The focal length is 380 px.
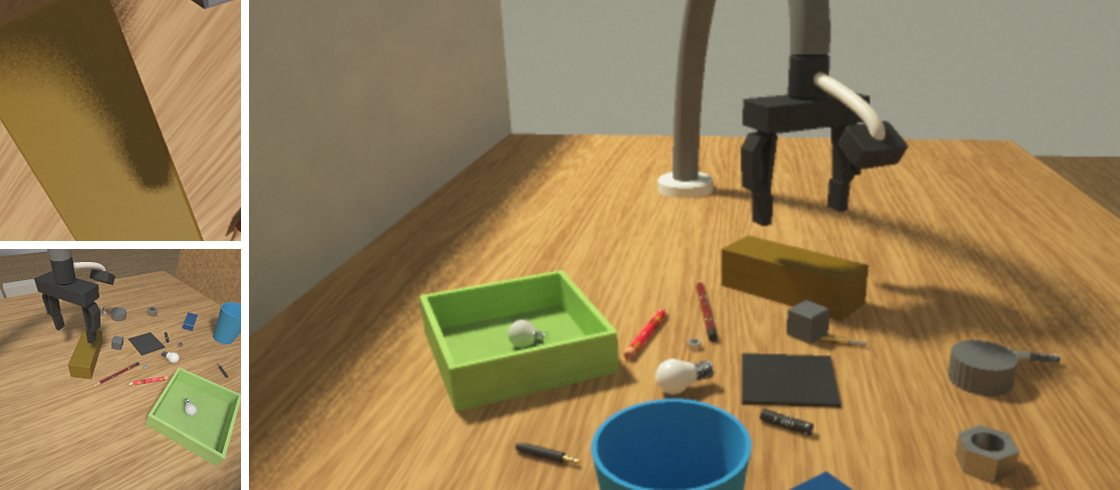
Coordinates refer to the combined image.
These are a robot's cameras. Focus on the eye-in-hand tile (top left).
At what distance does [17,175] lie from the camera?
211 millimetres

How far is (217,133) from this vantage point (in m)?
0.21

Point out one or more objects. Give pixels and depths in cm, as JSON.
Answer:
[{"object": "block", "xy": [91, 137], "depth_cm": 15.1}]

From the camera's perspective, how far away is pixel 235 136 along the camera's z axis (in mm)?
210

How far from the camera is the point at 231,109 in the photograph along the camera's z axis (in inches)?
8.00

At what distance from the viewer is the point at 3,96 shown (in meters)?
0.14

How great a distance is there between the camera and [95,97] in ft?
0.47
